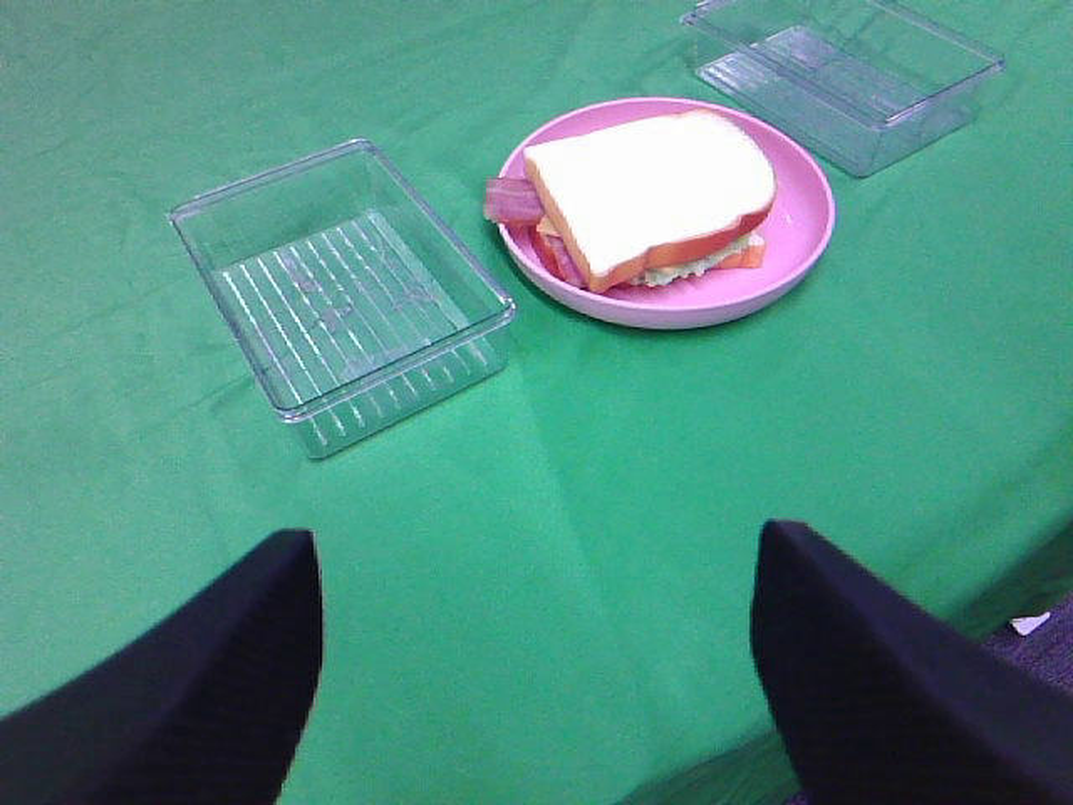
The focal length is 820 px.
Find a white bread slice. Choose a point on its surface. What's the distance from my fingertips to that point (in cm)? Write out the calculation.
Where the fingertips would meet: at (532, 583), depth: about 12.1 cm
White bread slice: at (646, 193), depth: about 49.1 cm
Forward = object depth - fingertip depth = 49.1 - 12.1 = 37.0 cm
Right of the fingertips: about 6.7 cm
Down from the fingertips: about -13.4 cm
Distance = sqrt(forward^2 + right^2 + down^2) = sqrt(37.0^2 + 6.7^2 + (-13.4)^2) = 39.9 cm
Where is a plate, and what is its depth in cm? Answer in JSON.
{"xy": [798, 225], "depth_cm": 52.3}
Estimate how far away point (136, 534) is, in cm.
40.7
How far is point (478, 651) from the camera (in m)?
0.363
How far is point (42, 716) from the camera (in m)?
0.072
